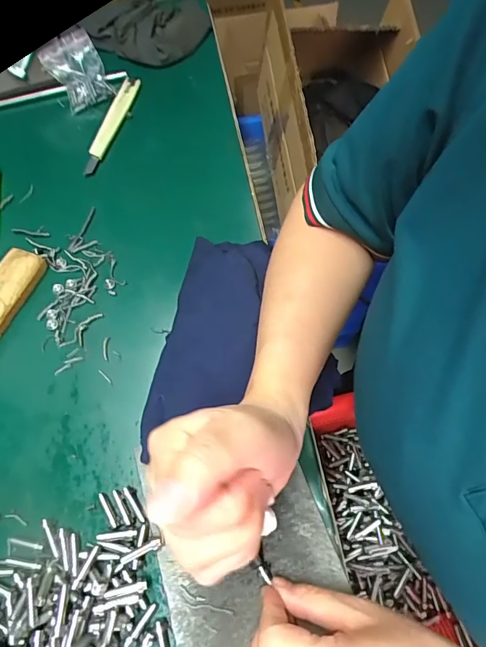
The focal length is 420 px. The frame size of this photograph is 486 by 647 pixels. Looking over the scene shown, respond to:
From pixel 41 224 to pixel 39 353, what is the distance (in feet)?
0.457

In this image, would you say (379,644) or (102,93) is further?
(102,93)

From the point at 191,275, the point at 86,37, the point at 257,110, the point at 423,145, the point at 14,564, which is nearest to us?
the point at 423,145

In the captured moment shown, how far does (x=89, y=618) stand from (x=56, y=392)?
0.157 meters

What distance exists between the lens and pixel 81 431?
31.9cm

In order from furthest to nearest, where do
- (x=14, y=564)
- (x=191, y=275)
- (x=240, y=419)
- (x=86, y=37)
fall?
(x=86, y=37) > (x=191, y=275) > (x=14, y=564) > (x=240, y=419)

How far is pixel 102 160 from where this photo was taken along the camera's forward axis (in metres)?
0.446

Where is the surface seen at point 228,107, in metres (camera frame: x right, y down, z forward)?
(-0.017, -0.254, 0.491)

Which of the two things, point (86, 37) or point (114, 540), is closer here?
point (114, 540)

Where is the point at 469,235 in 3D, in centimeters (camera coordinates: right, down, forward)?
(9.9, -3.8, 18.2)

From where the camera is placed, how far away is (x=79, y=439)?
31.7cm

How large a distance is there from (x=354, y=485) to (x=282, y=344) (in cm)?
19.6

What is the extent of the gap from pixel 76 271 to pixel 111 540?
22.7 cm

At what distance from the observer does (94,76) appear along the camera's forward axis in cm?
48.1

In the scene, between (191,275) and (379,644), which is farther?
(191,275)

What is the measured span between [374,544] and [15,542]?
0.931 feet

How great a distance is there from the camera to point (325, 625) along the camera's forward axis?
0.236 meters

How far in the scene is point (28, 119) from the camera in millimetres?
492

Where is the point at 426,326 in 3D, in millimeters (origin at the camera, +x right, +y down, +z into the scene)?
(88, 2, 200)

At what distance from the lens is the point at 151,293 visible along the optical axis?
14.67 inches

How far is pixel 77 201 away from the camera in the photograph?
1.382ft

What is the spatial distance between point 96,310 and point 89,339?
28 millimetres

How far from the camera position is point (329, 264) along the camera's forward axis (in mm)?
305
